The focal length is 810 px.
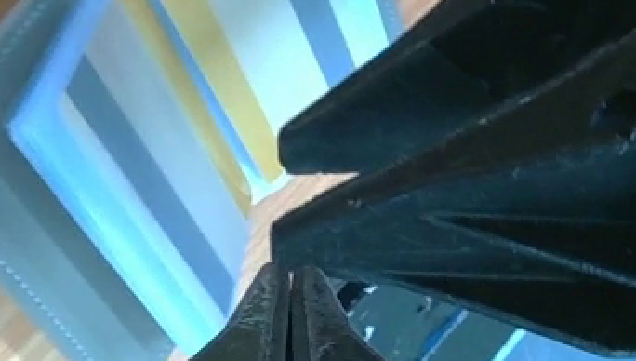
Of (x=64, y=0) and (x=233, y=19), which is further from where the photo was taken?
(x=233, y=19)

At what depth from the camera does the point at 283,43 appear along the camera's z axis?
0.775 feet

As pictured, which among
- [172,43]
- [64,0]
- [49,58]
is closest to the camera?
[49,58]

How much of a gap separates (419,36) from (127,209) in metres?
0.075

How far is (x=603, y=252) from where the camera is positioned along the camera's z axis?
0.156 m

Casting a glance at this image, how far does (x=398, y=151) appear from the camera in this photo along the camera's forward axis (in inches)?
7.46

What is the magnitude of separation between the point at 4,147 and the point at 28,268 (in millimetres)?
29

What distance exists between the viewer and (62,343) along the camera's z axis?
0.628ft

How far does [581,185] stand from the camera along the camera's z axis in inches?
5.80

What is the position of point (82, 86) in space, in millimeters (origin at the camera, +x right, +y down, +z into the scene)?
(-50, -20, 169)

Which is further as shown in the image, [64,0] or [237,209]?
[237,209]

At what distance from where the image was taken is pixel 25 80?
0.558 feet

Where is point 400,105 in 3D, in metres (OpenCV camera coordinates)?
(0.018, -0.017, 0.180)

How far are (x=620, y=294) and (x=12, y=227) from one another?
13.0 centimetres

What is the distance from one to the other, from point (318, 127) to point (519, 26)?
0.163 ft

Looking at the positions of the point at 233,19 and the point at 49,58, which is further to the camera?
the point at 233,19

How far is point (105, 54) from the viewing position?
0.180 m

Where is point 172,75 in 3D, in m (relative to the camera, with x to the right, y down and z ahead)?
(-0.038, -0.028, 0.210)

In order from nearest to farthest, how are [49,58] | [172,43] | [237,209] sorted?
[49,58] → [172,43] → [237,209]

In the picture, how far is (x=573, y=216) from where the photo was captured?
0.514ft

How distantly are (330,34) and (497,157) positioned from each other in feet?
0.384

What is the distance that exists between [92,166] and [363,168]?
64 millimetres

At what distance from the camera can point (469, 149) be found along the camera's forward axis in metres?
0.147
